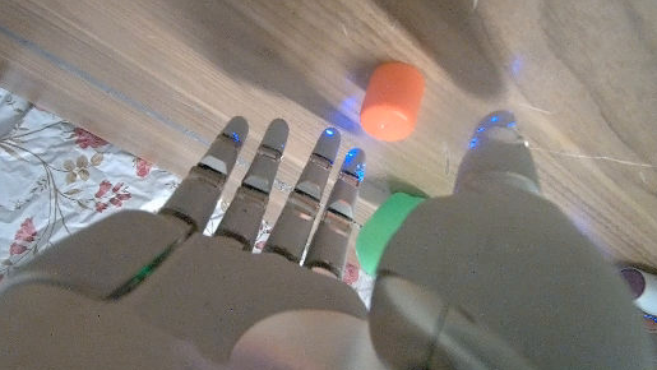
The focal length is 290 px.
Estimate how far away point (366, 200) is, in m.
0.29
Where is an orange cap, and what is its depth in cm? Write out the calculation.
Location: (391, 101)
Edges: (365, 93), (420, 110)
Size in pixels = sqrt((420 - 365)^2 + (110 - 93)^2) = 58 px
Physical size: about 2.6 cm
Distance from the camera = focal length * physical size / size in pixels = 290 * 2.6 / 58 = 13.0 cm
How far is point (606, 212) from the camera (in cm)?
17.3
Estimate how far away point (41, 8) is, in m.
0.21
